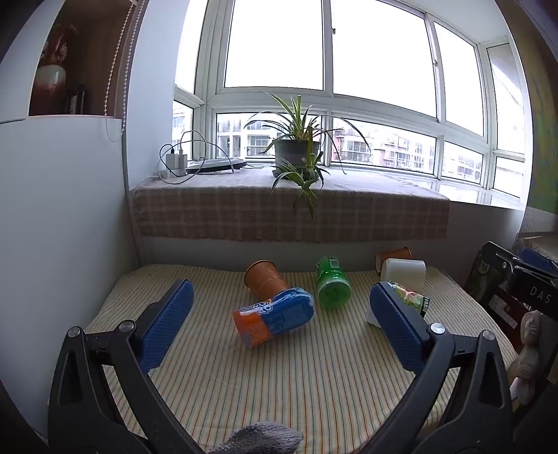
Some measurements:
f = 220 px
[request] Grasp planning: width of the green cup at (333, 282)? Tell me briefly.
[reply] My estimate is 60 mm.
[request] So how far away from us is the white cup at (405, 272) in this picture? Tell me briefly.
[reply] 401 mm or so.
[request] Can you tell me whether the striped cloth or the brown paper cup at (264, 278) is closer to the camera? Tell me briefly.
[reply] Looks like the striped cloth.
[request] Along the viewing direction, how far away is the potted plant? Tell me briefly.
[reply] 578 mm.
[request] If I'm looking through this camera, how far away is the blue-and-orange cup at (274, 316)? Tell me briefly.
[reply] 292 mm from the camera.
